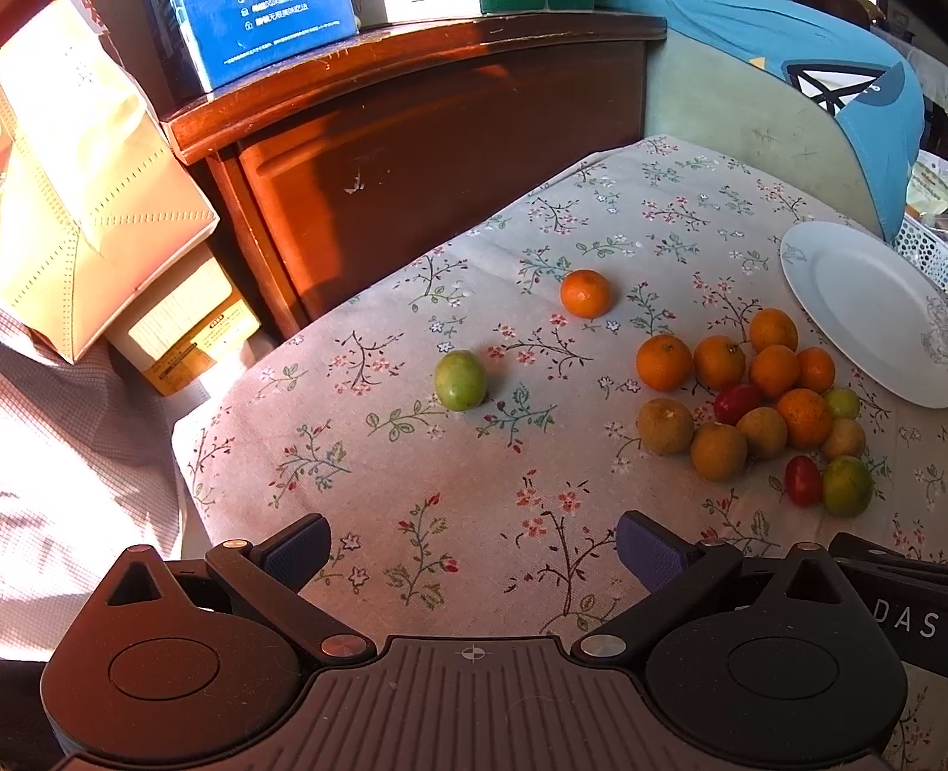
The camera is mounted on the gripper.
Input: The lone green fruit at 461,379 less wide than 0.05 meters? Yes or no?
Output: Yes.
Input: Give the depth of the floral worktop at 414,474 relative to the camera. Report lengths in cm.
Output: 21.4 centimeters.
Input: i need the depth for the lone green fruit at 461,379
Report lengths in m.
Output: 0.221 meters.
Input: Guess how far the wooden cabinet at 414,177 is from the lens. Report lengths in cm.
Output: 28.8 centimeters.
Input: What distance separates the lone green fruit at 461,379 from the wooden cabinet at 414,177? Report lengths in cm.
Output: 17.2 centimeters.
